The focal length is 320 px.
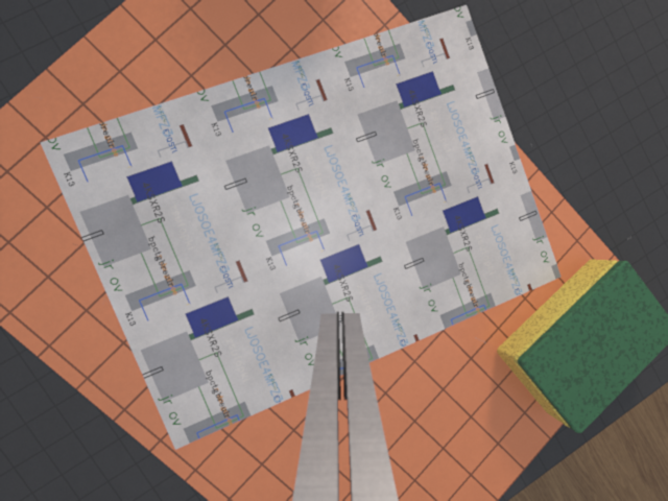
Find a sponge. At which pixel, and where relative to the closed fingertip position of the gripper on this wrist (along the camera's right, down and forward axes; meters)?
(588, 341), offset (0.166, 0.028, 0.078)

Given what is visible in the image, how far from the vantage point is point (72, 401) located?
200mm

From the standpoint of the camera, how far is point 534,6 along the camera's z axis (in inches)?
9.27

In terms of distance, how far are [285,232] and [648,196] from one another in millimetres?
282

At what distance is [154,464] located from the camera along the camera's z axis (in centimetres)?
20.6

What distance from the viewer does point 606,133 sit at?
0.244m

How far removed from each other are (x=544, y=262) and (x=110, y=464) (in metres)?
0.327

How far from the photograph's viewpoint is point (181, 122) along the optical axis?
20.5 cm

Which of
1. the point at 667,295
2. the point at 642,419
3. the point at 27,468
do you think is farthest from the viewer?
the point at 642,419

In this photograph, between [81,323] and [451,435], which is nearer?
[81,323]

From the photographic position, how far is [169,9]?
204 mm

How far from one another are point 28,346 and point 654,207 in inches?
17.80

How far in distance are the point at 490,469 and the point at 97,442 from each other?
27.0 cm

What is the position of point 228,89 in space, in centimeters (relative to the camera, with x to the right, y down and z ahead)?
(-6.9, -10.5, 20.8)

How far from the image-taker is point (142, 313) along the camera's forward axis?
20.4 centimetres

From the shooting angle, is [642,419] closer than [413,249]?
No

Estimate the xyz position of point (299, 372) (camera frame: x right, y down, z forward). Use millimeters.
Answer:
(-24, 83, 217)

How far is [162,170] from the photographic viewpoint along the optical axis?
204 millimetres
